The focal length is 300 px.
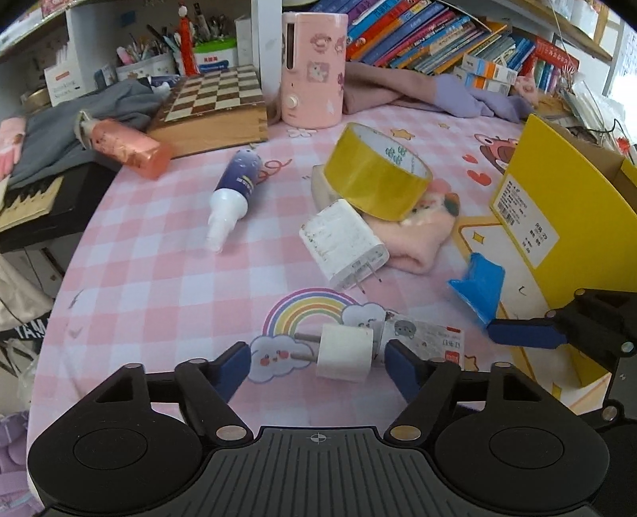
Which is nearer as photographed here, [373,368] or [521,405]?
[521,405]

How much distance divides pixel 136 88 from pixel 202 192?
0.924 feet

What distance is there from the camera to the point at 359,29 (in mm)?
436

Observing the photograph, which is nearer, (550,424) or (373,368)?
(550,424)

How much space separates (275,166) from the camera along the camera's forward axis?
29.8 cm

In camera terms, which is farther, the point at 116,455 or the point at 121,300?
the point at 121,300

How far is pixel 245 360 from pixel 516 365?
7.06 inches

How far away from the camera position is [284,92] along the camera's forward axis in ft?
1.089

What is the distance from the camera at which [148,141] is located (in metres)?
0.256

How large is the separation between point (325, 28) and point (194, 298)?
318 mm

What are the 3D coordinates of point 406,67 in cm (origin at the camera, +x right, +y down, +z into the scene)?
(19.0, -45.3, 51.5)

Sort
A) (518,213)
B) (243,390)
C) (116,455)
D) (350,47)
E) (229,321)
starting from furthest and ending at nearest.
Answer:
1. (350,47)
2. (518,213)
3. (229,321)
4. (243,390)
5. (116,455)

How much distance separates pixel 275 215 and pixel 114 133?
223mm

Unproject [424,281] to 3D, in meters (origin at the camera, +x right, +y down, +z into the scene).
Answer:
(0.078, 0.005, 0.212)

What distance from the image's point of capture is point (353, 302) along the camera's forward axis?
0.654ft

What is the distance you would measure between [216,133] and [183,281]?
0.196 m

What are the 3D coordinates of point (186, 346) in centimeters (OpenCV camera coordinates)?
(-8.5, 4.6, 17.2)

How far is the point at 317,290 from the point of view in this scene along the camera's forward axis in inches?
8.01

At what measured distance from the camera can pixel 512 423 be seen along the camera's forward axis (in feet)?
0.181

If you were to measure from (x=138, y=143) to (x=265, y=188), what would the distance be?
0.506 feet

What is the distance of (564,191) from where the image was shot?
17.1cm

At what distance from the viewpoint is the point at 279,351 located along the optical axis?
174 millimetres

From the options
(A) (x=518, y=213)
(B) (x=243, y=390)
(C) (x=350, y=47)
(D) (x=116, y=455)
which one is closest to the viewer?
(D) (x=116, y=455)
